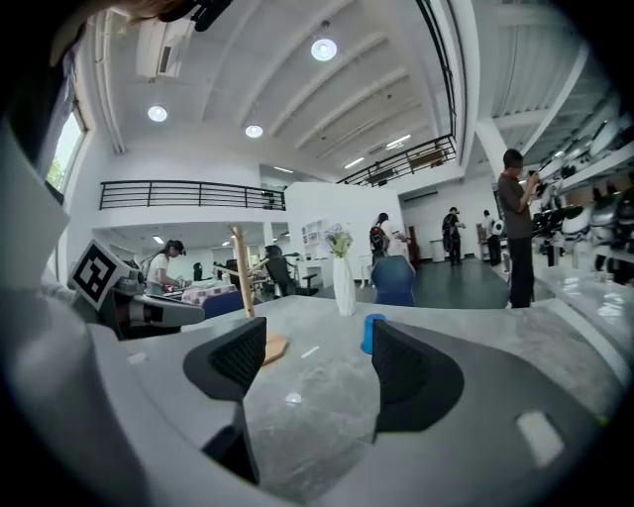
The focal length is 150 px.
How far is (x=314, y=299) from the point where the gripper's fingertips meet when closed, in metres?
0.713

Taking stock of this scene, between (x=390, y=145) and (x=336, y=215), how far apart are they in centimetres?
551.4

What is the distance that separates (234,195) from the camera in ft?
14.986

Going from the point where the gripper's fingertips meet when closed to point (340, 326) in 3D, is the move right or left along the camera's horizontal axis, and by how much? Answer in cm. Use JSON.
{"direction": "right", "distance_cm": 7.9}

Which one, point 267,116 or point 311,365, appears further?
point 267,116

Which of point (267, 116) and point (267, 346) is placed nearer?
point (267, 346)

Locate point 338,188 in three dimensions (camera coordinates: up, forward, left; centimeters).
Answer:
(164.6, 400.6, -57.5)

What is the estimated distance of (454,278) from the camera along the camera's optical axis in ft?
8.162

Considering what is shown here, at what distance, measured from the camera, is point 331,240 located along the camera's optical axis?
1.668ft

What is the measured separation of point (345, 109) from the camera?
4.490 metres

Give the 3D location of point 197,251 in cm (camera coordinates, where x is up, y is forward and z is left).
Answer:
(-16.8, 623.8, 589.0)

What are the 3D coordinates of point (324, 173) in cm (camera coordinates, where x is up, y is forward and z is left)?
(405.3, 774.7, -37.1)

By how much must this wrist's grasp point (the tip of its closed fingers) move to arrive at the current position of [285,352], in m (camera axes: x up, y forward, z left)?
(-0.218, 0.234, 0.076)

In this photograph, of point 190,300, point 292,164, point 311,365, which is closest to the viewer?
point 311,365

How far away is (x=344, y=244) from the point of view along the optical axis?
1.659 ft

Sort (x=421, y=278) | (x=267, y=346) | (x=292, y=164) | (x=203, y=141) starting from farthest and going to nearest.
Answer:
(x=292, y=164) → (x=203, y=141) → (x=421, y=278) → (x=267, y=346)

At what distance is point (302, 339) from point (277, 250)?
1534 mm

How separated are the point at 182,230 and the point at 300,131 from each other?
19.908ft

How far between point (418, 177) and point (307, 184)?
347.2 centimetres

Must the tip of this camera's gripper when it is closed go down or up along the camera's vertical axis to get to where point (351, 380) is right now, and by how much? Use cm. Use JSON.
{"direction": "down", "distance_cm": 19.1}

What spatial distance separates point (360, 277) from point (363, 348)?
142.53 inches

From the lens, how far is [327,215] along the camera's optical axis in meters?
4.276

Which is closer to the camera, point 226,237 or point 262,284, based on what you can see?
point 262,284

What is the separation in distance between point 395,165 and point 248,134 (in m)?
5.039

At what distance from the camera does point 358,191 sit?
3.632 m

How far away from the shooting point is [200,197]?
3.782m

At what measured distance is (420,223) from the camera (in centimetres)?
456.6
